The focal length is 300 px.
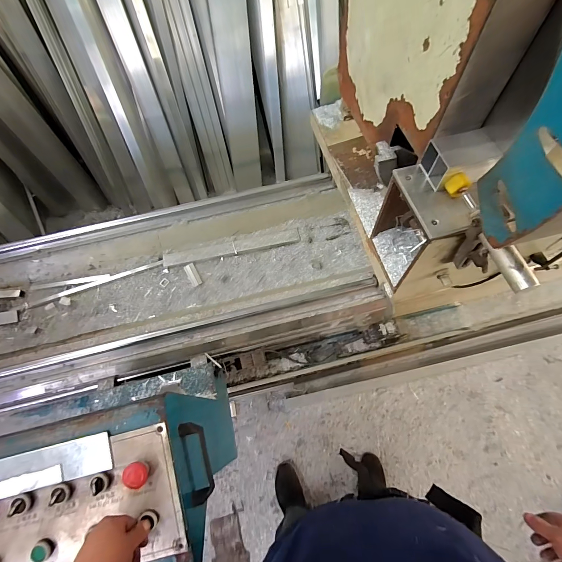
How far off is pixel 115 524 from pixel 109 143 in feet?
5.387

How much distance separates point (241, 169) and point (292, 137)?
1.084 ft

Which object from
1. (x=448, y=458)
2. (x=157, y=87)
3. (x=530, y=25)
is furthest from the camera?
(x=157, y=87)

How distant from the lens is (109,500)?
1.636 ft

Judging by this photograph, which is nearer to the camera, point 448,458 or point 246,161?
point 448,458

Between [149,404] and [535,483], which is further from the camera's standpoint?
[535,483]

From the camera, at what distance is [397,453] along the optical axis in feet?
4.100

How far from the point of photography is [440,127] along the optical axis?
57.5 cm

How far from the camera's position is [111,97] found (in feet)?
4.352

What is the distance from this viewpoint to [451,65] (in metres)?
0.499

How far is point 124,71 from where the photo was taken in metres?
1.351

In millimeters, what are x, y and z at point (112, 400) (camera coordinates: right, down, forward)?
(-496, 351, 896)

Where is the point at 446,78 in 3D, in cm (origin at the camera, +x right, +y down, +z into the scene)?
(28.3, -34.5, 51.7)

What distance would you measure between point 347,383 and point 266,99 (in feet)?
4.693

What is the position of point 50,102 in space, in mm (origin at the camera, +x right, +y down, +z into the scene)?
(-1126, -869, 1482)

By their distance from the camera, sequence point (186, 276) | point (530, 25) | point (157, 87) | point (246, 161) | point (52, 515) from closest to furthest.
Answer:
point (530, 25) < point (52, 515) < point (186, 276) < point (157, 87) < point (246, 161)

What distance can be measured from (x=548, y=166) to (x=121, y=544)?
0.731m

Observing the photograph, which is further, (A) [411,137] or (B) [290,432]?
(B) [290,432]

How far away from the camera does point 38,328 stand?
1.025 meters

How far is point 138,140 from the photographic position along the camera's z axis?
144.0cm

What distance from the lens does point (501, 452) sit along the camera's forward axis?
1251mm

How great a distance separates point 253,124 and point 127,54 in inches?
23.66

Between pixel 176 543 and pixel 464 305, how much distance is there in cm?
120.6
